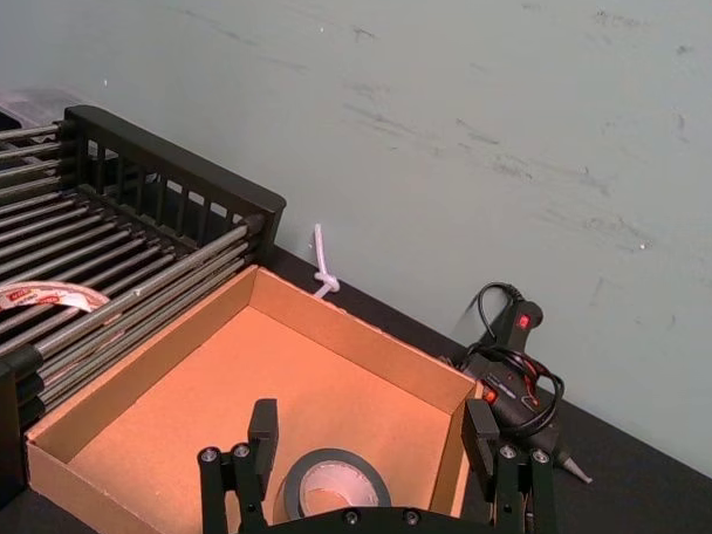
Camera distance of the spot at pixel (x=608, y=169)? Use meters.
0.346m
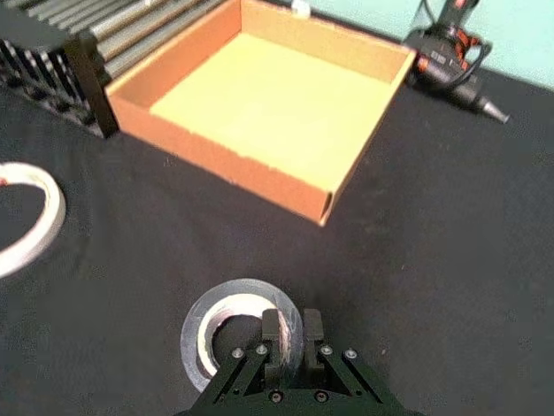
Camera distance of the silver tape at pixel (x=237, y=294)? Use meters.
0.193m
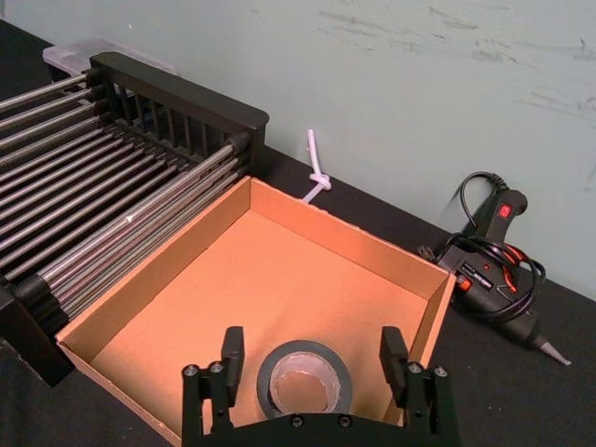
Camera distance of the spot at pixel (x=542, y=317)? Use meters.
0.319m
